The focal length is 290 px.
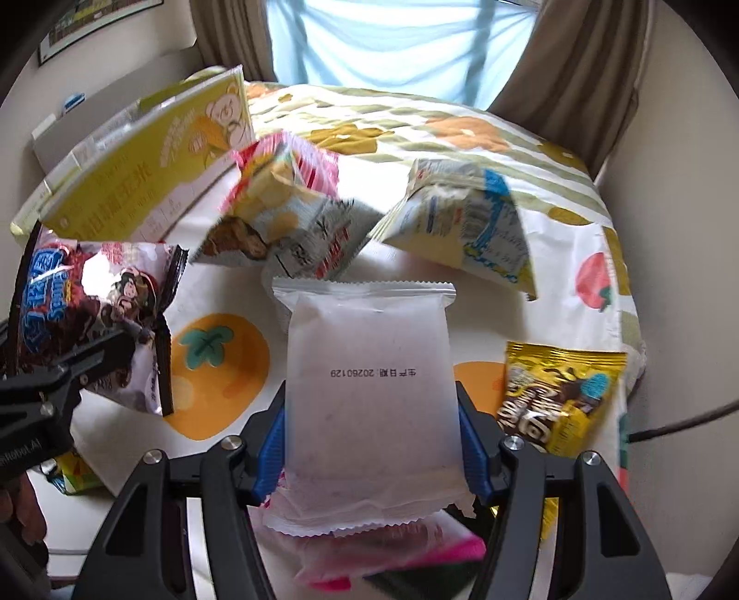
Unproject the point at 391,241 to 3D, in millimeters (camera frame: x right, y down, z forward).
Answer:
(14, -46, 175)

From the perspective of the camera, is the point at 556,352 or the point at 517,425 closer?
the point at 517,425

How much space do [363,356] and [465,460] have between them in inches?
2.06

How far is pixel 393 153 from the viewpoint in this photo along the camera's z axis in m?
0.65

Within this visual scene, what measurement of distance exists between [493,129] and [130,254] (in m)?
1.06

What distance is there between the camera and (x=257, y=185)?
0.510 ft

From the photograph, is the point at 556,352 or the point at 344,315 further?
the point at 556,352

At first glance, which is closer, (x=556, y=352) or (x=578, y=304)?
(x=556, y=352)

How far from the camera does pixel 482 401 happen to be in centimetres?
16.8

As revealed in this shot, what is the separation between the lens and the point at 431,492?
8.5cm

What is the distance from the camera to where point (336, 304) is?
0.368 feet

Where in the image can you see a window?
(396, 41)

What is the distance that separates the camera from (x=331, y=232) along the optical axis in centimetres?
16.8

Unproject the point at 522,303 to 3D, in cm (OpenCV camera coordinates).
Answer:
(12.3, -0.9, 20.6)

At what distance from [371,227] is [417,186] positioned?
0.05m

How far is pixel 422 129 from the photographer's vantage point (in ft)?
2.42

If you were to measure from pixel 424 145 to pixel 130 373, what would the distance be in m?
0.81

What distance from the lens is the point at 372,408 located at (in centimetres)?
9.4
